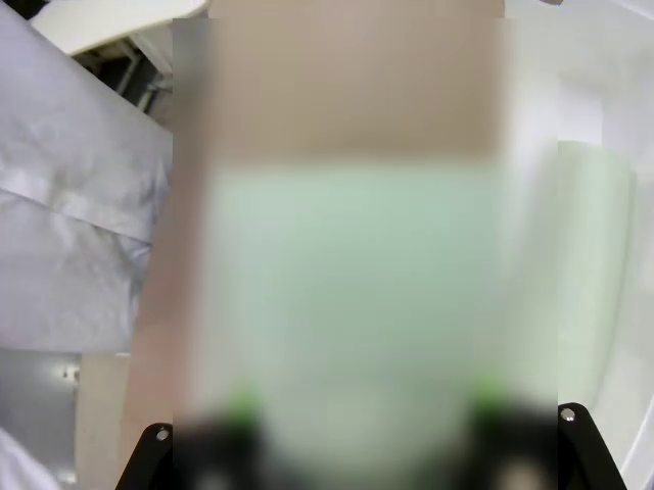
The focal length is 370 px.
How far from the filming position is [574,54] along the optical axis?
433 mm

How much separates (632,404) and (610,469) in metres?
0.41

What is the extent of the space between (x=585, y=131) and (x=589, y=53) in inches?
6.96

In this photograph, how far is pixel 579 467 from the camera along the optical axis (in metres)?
0.06

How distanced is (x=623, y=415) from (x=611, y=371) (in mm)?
66

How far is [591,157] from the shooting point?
1.250 feet

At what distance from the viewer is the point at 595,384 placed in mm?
318

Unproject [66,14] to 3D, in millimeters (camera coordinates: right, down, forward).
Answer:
(-927, -842, 885)

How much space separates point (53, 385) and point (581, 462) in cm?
221.0

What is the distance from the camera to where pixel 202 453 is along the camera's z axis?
8.5cm

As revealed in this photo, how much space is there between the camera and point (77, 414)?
4.718 ft

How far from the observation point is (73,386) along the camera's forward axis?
4.870 ft

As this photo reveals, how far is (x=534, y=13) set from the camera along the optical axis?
0.47 m

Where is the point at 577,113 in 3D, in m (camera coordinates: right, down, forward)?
(0.346, -0.190, 0.406)

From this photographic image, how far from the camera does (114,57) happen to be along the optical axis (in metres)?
2.06

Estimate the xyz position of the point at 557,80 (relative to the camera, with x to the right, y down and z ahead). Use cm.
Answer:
(33.5, -24.9, 42.7)

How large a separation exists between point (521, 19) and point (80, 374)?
2.11 m
